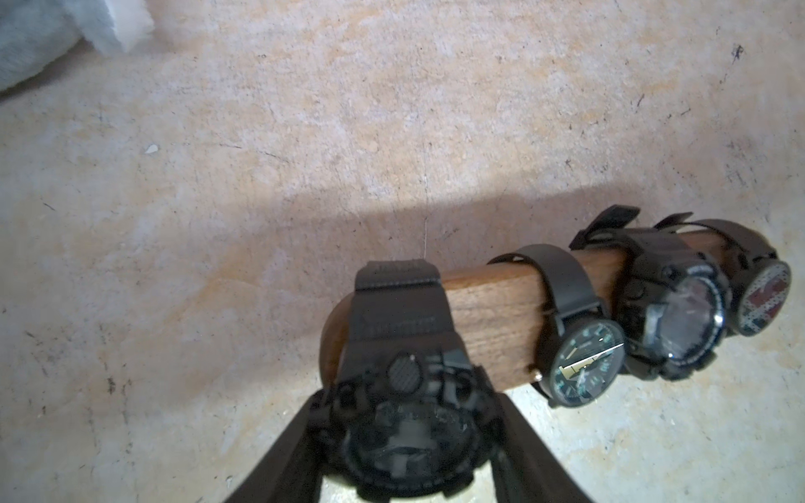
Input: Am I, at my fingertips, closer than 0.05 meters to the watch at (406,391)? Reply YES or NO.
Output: YES
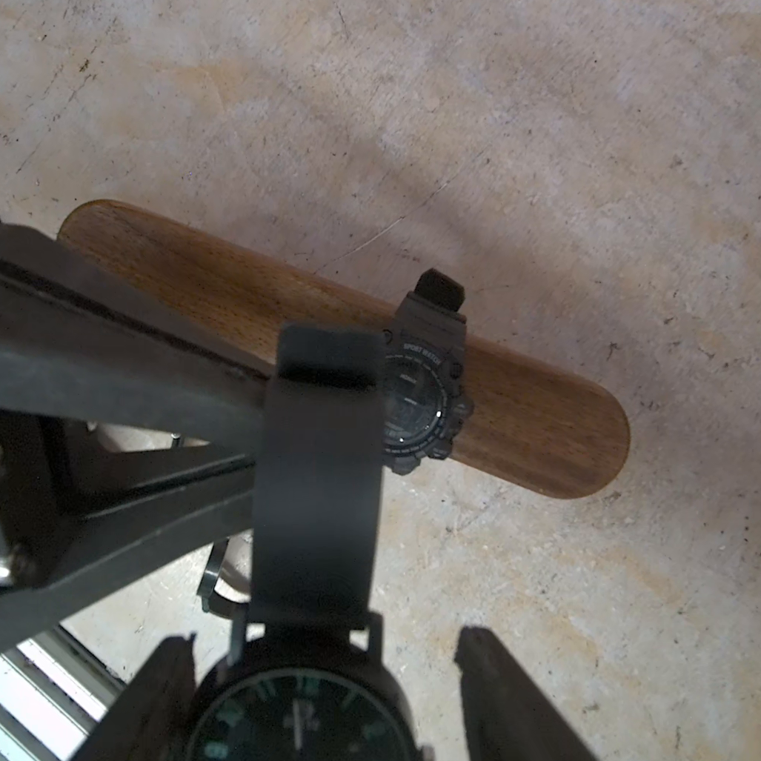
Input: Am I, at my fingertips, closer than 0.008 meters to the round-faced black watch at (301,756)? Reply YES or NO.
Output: NO
